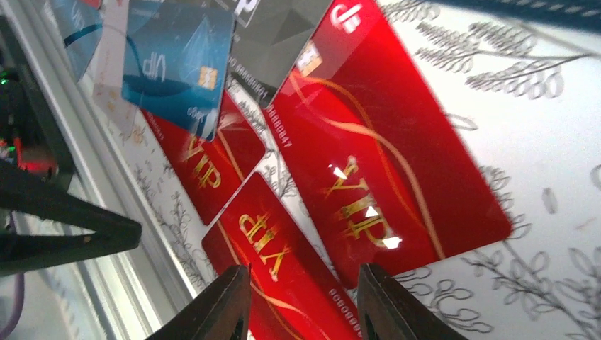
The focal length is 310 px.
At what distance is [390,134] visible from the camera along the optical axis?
0.089 m

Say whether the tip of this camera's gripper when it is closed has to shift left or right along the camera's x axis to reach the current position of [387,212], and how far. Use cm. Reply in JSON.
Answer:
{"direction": "right", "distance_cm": 2.4}

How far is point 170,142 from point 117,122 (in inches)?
2.26

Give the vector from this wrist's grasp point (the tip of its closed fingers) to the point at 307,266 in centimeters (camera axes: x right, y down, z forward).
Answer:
(0.0, 0.0, 1.4)

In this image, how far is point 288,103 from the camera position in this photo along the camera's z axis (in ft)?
0.356

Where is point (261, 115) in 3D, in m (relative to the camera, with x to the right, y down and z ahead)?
(-0.016, -0.022, 0.117)

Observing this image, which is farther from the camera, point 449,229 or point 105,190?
point 105,190

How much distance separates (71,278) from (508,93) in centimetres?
29.5

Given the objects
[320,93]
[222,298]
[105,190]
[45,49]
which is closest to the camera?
[222,298]

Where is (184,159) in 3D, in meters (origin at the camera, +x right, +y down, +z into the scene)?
(-0.057, -0.007, 0.147)

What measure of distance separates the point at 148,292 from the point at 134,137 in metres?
0.090

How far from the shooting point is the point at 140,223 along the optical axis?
161mm

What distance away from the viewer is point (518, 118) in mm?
71

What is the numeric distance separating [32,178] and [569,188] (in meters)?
0.195

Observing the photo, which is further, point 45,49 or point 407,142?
point 45,49

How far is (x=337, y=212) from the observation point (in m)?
0.101

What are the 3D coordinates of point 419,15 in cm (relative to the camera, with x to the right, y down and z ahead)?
(3.2, -4.3, 8.2)

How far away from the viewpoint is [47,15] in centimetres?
23.4

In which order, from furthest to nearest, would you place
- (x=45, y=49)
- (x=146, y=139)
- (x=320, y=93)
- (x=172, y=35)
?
(x=45, y=49) → (x=146, y=139) → (x=172, y=35) → (x=320, y=93)

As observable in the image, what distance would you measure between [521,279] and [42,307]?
37.3 centimetres

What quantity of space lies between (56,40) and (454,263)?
11.69 inches

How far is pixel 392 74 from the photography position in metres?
0.087

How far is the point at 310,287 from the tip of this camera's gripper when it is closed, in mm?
16

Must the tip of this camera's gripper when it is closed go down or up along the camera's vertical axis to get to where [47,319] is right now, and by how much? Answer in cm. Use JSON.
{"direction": "down", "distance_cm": 10.1}

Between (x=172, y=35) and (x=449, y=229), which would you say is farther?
(x=172, y=35)

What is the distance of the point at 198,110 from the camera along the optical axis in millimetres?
137

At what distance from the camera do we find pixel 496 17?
2.83 inches
